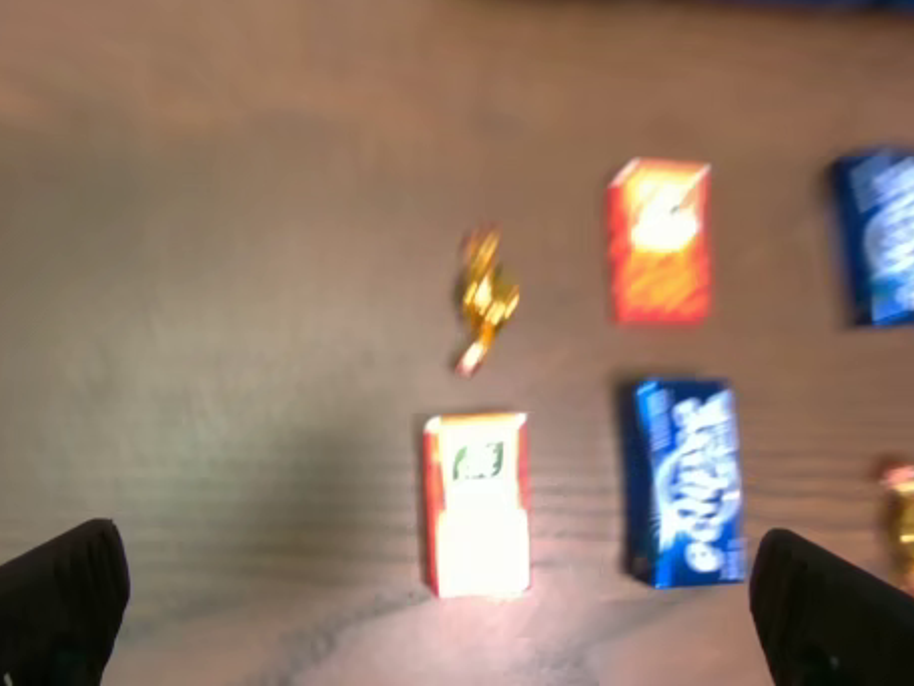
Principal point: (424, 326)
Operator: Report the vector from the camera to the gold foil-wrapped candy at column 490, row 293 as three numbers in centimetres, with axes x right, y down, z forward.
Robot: (2.6, -1.3, 26.3)
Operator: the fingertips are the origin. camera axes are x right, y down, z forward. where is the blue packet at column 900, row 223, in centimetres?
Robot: (20.6, -8.0, 18.2)
